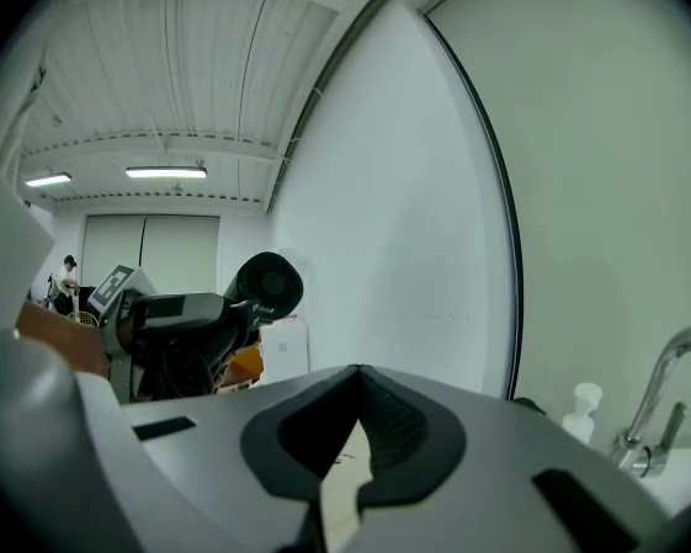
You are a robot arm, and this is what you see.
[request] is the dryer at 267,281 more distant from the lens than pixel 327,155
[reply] No
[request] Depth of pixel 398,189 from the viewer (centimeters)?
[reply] 48.8 cm
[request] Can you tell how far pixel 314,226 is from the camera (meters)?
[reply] 1.145 m
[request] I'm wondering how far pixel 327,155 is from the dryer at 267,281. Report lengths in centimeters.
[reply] 111.3 cm
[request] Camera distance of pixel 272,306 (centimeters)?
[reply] 17.9 cm
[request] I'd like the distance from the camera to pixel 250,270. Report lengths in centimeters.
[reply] 17.5 cm
